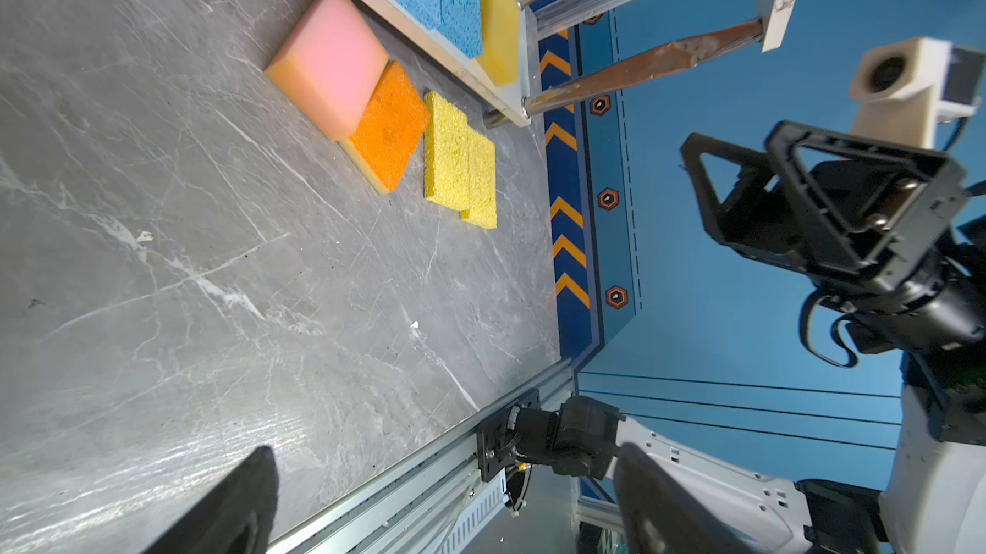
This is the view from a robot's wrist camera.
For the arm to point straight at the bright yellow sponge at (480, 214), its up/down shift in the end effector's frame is 0.093 m down.
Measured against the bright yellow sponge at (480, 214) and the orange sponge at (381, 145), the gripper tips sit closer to the orange sponge.
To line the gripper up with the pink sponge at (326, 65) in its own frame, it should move 0.091 m left and 0.082 m up.
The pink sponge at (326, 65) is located 0.291 m from the end effector's fingertips.
